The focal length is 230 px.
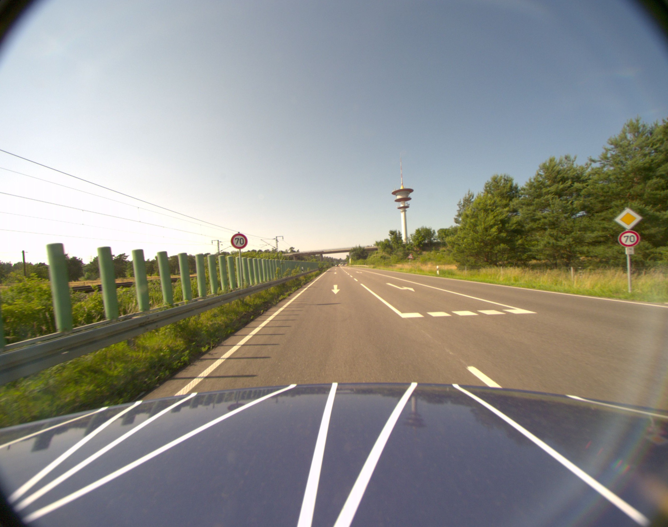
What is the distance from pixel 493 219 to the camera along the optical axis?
2384 centimetres

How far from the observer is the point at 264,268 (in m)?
12.4

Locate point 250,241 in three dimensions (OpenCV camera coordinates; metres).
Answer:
(-3.22, -0.94, 8.88)

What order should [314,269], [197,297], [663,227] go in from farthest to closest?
[314,269]
[663,227]
[197,297]

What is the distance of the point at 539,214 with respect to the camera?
71.6 feet

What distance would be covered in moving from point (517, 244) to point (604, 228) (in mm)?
5602

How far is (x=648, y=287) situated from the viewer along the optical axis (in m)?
9.21

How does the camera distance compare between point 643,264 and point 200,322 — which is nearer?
point 200,322

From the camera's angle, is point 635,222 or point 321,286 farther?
point 321,286

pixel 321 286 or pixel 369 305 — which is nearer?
pixel 369 305

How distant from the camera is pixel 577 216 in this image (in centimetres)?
2281

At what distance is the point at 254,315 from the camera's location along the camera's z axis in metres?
7.61

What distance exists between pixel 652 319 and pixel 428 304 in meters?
5.40

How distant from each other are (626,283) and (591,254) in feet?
34.2

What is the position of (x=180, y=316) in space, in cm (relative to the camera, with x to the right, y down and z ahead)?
(-330, 106, 498)

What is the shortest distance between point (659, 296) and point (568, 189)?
57.9 feet

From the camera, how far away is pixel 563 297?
9517 mm

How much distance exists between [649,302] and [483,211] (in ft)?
62.6

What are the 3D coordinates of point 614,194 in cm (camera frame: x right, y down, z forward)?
(2080, -536, 1749)

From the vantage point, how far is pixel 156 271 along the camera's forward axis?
5.05 m

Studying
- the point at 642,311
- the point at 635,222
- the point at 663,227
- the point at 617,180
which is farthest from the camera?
the point at 617,180

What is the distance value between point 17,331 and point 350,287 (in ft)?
45.4

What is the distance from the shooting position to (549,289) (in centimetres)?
1173
